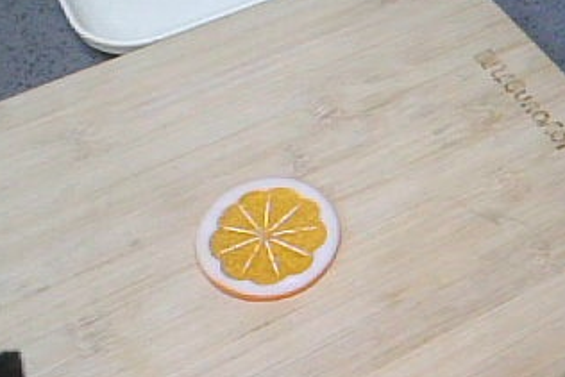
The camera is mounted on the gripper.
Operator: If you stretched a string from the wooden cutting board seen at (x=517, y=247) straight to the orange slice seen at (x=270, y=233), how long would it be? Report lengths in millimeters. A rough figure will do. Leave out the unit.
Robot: 99
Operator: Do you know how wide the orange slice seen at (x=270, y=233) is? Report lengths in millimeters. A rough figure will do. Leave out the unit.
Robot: 56
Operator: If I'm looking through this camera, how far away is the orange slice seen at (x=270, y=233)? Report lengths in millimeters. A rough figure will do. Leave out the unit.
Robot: 351
